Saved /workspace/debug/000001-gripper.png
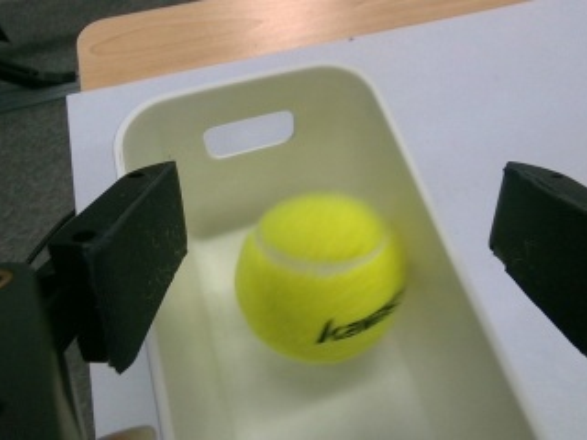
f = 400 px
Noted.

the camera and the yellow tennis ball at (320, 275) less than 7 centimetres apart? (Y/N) N.
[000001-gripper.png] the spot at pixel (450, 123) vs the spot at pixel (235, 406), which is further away The spot at pixel (450, 123).
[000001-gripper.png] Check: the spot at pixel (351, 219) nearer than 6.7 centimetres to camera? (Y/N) N.
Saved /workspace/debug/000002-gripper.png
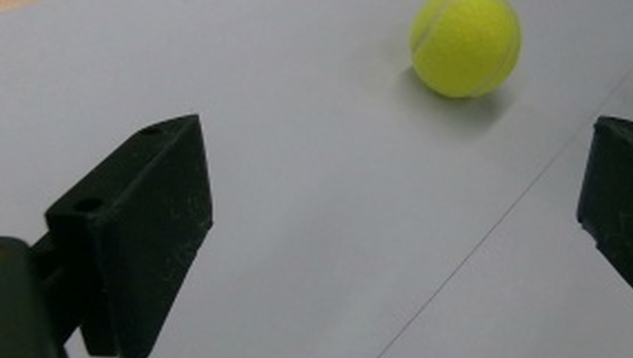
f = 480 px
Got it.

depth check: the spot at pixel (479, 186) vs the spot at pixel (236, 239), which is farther The spot at pixel (479, 186).
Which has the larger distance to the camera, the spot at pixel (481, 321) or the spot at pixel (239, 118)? The spot at pixel (239, 118).
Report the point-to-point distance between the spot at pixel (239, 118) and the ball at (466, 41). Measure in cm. 13.2 centimetres.
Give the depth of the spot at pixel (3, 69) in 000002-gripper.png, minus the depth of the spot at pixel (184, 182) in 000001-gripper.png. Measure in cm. 9.1 centimetres.
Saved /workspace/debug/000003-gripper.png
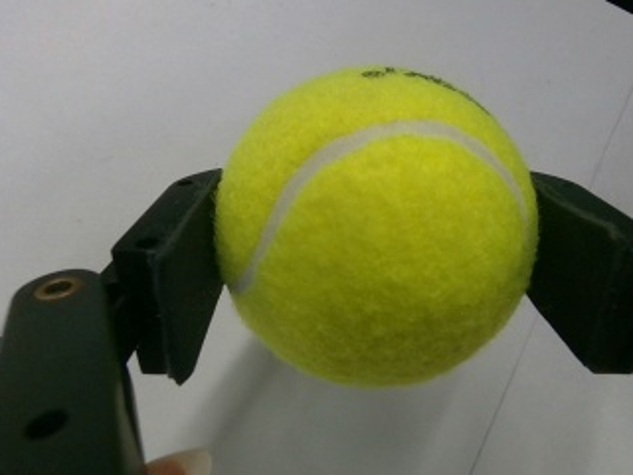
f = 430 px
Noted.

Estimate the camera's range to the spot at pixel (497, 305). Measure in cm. 6.8 centimetres.
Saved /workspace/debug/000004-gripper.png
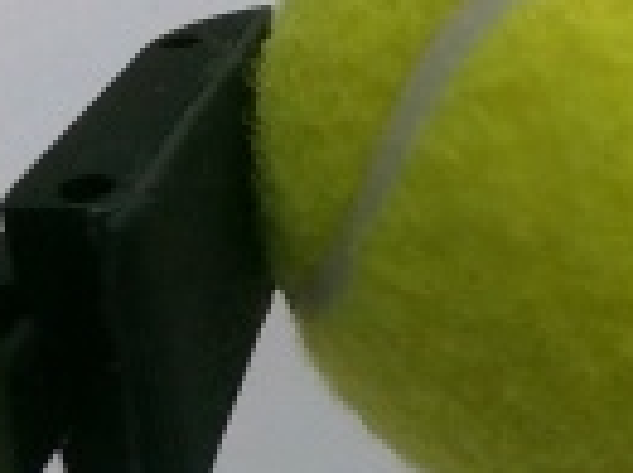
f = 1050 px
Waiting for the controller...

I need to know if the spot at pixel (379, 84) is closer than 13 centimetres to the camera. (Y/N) Y.
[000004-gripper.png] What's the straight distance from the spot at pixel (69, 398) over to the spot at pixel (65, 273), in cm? 1.1 centimetres.
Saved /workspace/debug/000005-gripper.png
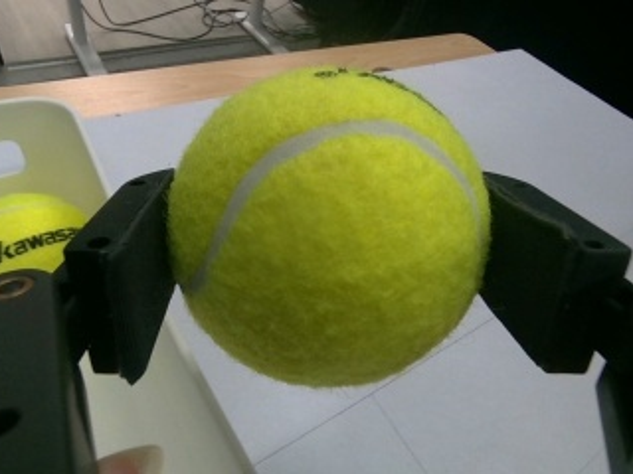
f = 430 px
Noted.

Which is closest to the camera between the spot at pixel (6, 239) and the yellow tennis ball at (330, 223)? The yellow tennis ball at (330, 223).
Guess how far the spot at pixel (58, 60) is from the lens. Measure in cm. 160.8 centimetres.
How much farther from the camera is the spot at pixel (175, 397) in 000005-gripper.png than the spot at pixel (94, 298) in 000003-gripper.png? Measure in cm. 8.9 centimetres.
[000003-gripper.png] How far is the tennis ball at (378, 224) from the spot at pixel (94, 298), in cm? 4.8 centimetres.
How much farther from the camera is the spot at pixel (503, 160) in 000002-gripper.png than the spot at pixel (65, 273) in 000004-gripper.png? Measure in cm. 19.5 centimetres.
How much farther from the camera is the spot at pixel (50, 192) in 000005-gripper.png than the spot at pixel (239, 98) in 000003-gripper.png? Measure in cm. 3.8 centimetres.
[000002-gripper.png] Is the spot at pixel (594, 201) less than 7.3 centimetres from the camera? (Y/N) N.
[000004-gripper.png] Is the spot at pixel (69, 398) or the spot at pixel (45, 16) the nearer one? The spot at pixel (69, 398).
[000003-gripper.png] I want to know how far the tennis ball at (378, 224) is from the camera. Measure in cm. 5.8 centimetres.
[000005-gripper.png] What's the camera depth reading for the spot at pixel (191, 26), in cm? 203.5 centimetres.
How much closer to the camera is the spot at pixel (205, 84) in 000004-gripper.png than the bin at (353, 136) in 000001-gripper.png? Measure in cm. 7.9 centimetres.
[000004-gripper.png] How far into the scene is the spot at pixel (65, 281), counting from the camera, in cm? 8.0 centimetres.
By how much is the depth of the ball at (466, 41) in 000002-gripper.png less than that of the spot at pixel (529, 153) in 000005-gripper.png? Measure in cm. 20.7 centimetres.
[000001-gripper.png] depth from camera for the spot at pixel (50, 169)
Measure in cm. 107.5 centimetres.
